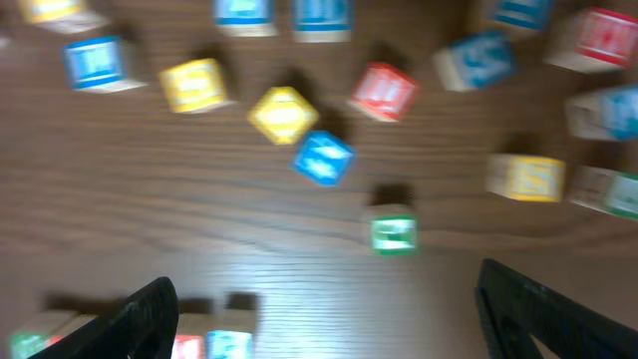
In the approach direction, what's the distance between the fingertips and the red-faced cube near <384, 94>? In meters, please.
0.150 m

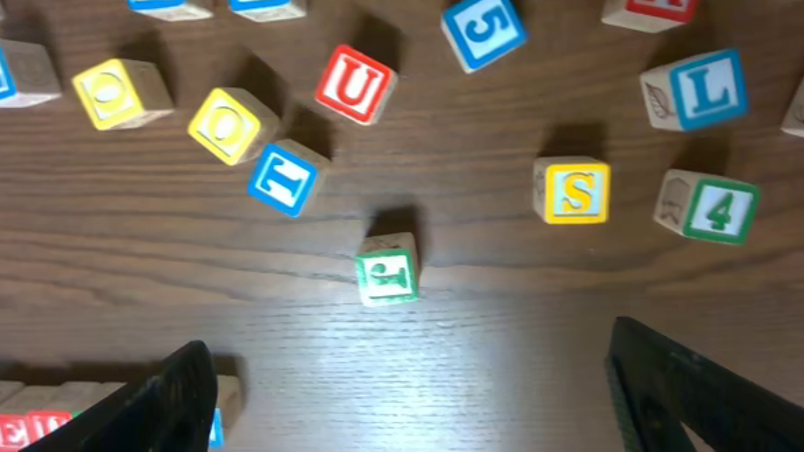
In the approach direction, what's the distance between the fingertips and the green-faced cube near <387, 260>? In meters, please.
0.131 m

